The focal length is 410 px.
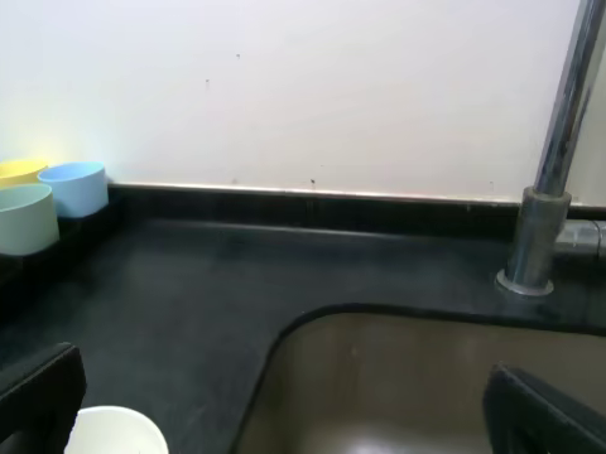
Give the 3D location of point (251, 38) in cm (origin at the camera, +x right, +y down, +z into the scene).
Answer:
(-5.6, -20.6, 44.9)

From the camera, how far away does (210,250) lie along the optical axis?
0.469m

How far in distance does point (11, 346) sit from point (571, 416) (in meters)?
0.400

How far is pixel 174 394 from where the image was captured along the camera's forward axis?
288 millimetres

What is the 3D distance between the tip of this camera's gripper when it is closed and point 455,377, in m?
0.255

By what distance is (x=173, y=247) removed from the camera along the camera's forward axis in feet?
1.565

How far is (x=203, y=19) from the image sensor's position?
447 millimetres

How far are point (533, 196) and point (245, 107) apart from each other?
1.025ft

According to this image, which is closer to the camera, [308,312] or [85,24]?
[308,312]

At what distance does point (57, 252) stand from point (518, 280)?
0.459m

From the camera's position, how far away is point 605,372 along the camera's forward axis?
1.034ft

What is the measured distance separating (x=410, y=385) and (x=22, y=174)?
0.492 metres

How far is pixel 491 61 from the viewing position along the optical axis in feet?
1.388

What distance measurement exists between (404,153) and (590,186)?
0.656 ft

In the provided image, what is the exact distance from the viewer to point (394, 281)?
0.410 metres

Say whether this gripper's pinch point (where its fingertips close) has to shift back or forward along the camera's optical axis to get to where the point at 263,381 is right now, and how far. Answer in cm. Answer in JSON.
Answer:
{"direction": "forward", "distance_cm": 20.3}

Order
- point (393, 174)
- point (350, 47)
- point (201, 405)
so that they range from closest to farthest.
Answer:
point (201, 405) < point (350, 47) < point (393, 174)

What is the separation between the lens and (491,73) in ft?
1.405

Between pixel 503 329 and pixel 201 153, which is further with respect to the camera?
pixel 201 153

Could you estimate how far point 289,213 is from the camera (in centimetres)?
51.2

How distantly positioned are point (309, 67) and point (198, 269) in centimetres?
24.9

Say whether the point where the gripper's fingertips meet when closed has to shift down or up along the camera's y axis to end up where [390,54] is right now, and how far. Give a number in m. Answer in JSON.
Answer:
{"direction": "up", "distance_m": 0.215}

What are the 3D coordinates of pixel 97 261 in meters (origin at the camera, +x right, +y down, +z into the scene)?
(-0.231, 0.039, 0.452)

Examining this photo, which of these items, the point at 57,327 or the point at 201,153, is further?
the point at 201,153

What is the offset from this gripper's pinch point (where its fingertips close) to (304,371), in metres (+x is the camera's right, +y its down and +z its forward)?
(0.005, 0.074, 0.215)

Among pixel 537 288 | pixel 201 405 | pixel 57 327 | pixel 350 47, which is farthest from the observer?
pixel 350 47

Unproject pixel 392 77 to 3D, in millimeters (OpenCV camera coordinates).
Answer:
(94, -159, 445)
